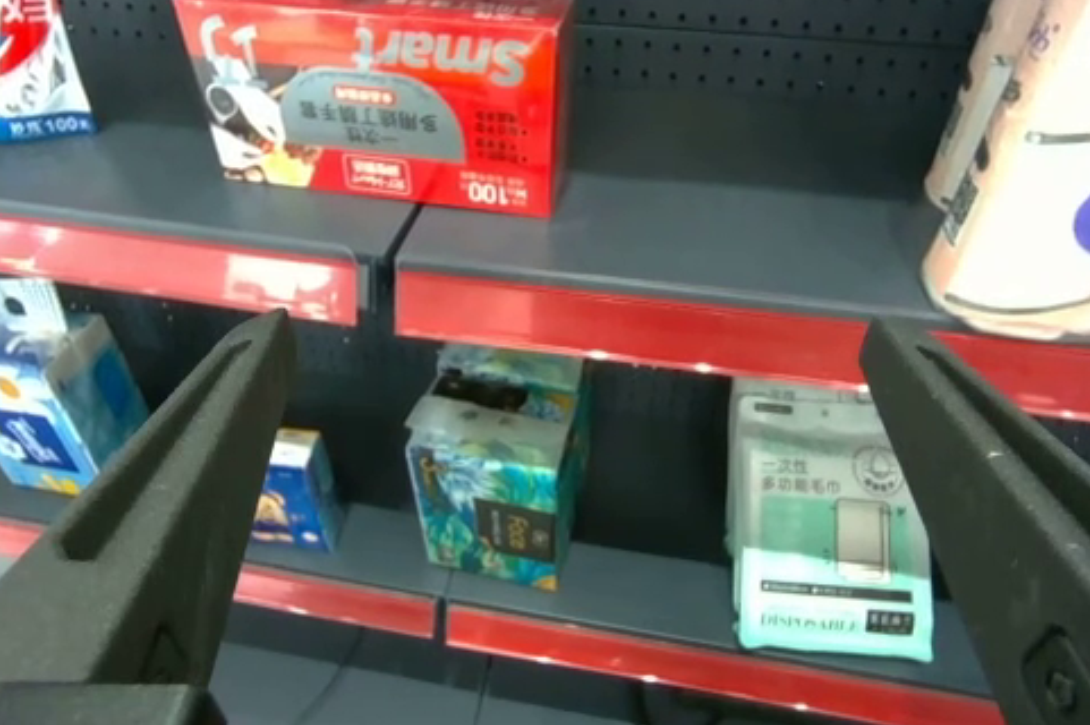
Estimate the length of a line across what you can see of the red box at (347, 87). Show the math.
Physical size ~ 22.9 cm
Endpoints: (198, 75), (564, 105)
Size in the image = sqrt((564 - 198)**2 + (105 - 75)**2) = 367 px
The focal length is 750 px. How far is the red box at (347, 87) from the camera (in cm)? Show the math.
Distance = focal length * physical size / size in the image = 750 * 22.9 / 367 = 46.8 cm
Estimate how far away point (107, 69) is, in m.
0.643
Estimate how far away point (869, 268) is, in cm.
45.0
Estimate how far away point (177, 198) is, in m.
0.489
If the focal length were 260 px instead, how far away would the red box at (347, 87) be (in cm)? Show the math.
Distance = focal length * physical size / size in the image = 260 * 22.9 / 367 = 16.2 cm
